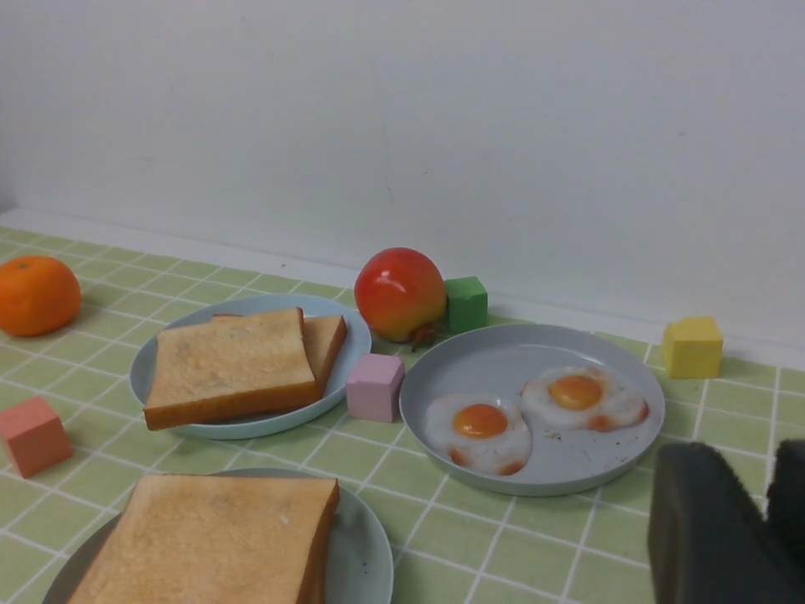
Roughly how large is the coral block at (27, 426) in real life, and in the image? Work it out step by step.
Real size ≈ 4.8 cm
Edges: (17, 404), (47, 467)
Size in the image = sqrt((47 - 17)^2 + (467 - 404)^2) = 70 px
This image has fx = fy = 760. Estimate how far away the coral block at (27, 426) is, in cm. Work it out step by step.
Depth = focal length * real size / size in the image = 760 * 4.8 / 70 = 52.1 cm
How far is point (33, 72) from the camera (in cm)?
81.5
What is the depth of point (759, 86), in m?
0.531
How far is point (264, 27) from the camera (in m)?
0.672
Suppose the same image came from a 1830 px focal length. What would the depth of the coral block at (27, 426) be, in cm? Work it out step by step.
Depth = focal length * real size / size in the image = 1830 * 4.8 / 70 = 125.5 cm
